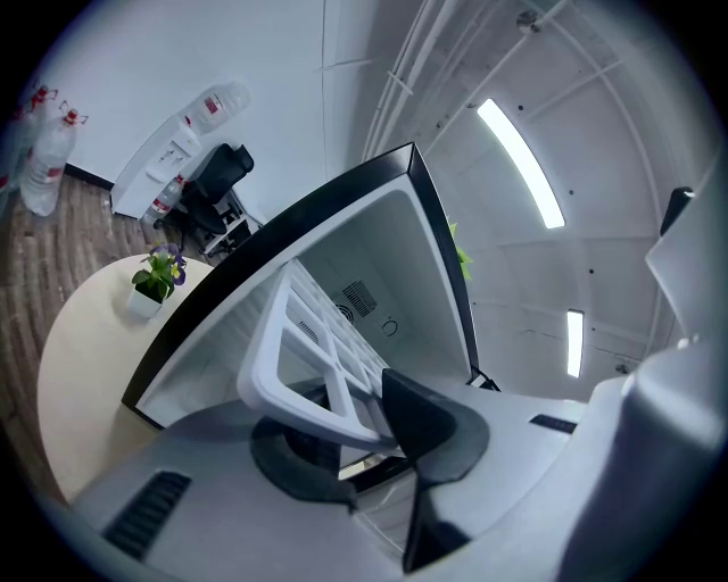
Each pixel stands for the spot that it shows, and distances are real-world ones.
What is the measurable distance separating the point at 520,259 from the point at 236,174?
428.9 centimetres

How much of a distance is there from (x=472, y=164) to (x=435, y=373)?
3.071m

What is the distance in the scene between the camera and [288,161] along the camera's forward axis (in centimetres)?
199.9

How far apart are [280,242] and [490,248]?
3732 mm

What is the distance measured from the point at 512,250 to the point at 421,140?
249.5 centimetres

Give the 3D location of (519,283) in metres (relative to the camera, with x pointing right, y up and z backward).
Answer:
(2.945, 0.121, -2.617)

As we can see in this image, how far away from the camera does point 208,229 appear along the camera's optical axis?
1334 mm

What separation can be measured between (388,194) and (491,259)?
3.799 meters

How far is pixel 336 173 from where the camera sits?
3.020 m

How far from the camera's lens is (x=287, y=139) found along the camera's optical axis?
1.620 meters

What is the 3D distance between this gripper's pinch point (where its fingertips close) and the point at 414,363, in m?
0.325

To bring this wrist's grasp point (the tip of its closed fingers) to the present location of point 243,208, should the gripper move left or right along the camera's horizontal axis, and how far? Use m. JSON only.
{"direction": "left", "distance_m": 1.403}

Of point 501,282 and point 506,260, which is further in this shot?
point 501,282

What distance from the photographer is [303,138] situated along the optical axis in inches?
69.35

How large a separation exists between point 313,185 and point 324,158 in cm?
62.4

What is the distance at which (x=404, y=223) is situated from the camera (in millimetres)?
168

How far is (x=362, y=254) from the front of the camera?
0.344 metres

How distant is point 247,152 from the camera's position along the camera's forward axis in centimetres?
132.7

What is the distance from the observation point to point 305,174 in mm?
2489

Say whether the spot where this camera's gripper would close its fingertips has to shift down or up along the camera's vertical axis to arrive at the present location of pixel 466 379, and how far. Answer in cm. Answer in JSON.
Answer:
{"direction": "down", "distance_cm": 12.7}

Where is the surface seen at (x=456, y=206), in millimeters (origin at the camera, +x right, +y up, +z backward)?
(1774, 1611, -2879)

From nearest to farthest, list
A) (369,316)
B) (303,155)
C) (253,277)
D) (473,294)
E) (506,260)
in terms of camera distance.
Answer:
1. (253,277)
2. (369,316)
3. (303,155)
4. (506,260)
5. (473,294)

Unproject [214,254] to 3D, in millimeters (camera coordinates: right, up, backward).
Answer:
(-1951, 469, -1801)

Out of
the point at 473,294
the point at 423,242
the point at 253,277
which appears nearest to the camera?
the point at 253,277

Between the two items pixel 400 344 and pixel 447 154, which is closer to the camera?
pixel 400 344

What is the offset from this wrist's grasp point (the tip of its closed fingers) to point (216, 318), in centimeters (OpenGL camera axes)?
(-12.3, 3.1, 0.1)

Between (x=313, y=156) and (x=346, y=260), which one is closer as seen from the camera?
(x=346, y=260)
